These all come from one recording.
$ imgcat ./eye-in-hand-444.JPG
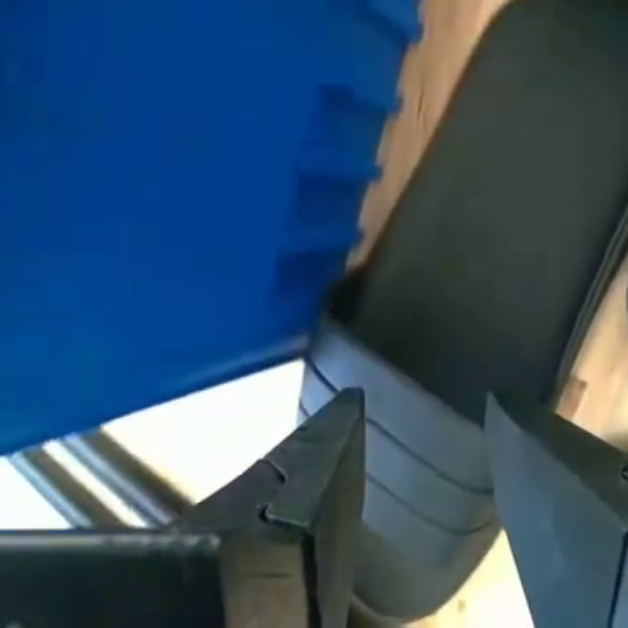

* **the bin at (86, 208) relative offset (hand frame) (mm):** left: 83; up: 34; forward: 40
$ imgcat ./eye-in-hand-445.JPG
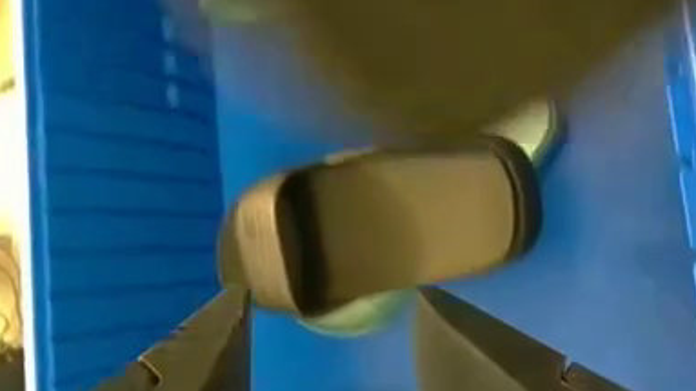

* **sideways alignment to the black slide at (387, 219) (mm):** right: 55
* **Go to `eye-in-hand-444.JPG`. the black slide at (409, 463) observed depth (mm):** 200
